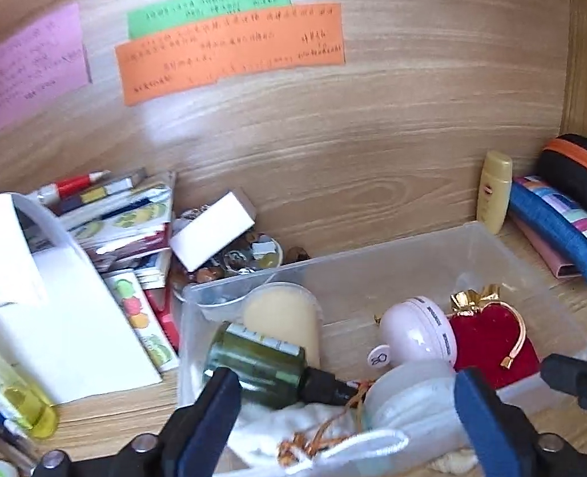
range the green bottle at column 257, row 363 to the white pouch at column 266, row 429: 1.4 in
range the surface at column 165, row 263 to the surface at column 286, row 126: 6.7 in
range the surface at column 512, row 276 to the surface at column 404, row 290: 3.9 in
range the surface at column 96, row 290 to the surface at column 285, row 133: 8.6 in
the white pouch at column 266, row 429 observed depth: 6.2 in
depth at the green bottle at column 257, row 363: 7.1 in
